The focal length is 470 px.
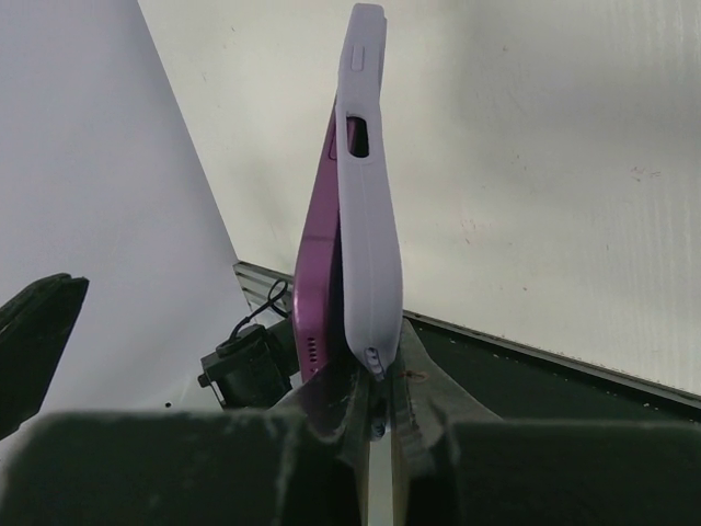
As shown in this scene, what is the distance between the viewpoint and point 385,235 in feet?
0.321

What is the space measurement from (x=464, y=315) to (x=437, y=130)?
0.131 metres

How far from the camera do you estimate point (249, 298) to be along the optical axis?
0.837 meters

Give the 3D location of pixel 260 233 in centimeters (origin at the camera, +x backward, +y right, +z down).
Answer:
(-64.5, -11.9, -3.9)

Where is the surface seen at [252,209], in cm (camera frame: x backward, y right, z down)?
(-63.4, -12.7, -7.0)

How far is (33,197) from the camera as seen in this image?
2.238 ft

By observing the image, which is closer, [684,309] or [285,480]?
[285,480]

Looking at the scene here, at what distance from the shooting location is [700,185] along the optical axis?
0.173m

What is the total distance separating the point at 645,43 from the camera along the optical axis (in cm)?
17.0

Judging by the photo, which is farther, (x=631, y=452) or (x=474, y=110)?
(x=474, y=110)

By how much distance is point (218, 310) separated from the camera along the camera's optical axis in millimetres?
833

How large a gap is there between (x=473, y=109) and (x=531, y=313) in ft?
0.408

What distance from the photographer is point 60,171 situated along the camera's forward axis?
69.4 cm

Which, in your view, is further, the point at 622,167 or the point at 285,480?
the point at 622,167

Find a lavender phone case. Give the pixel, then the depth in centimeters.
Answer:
(367, 220), 9.9 centimeters

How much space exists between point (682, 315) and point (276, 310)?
52.5cm

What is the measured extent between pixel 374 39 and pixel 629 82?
0.399 feet

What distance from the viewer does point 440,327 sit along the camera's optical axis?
367 mm

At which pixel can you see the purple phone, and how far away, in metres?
[315, 285], 0.100 metres
